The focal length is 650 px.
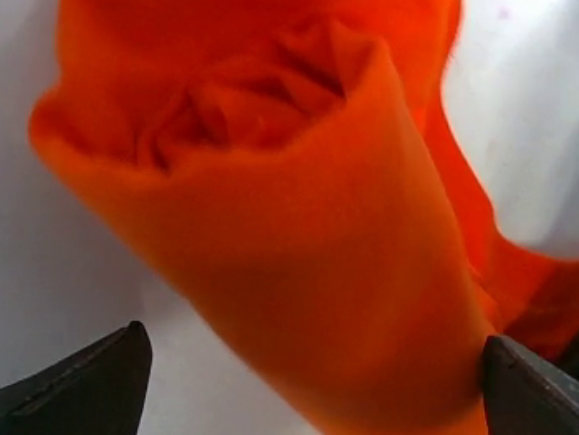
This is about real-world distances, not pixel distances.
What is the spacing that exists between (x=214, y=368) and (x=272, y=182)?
0.088 metres

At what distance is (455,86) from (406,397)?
106 millimetres

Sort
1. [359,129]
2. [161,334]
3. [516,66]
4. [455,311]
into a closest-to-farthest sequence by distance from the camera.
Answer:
[359,129]
[455,311]
[161,334]
[516,66]

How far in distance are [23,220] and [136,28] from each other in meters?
0.050

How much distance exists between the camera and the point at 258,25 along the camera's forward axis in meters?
0.126

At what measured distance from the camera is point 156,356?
0.549 feet

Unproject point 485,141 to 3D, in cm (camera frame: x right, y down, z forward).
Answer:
(6.5, -2.5, 21.1)

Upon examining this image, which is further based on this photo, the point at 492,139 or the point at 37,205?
the point at 492,139

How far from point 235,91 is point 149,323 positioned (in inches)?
2.75

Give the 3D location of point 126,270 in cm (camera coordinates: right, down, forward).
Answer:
(-3.9, 1.3, 15.8)

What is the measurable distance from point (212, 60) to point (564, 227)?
0.578ft

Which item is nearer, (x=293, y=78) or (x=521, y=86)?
(x=293, y=78)

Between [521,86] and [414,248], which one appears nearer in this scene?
[414,248]

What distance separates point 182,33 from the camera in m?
0.124

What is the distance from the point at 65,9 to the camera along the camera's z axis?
121 mm

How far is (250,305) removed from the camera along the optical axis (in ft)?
0.378

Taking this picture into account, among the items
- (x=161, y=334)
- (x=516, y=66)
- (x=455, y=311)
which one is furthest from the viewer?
(x=516, y=66)

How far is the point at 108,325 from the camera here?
159mm

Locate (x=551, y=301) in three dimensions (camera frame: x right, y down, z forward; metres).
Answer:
(0.096, 0.031, 0.228)

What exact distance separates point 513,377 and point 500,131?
114 millimetres

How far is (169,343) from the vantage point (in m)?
0.169

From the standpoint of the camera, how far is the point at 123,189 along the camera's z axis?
0.347ft

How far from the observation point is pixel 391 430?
13.7 centimetres
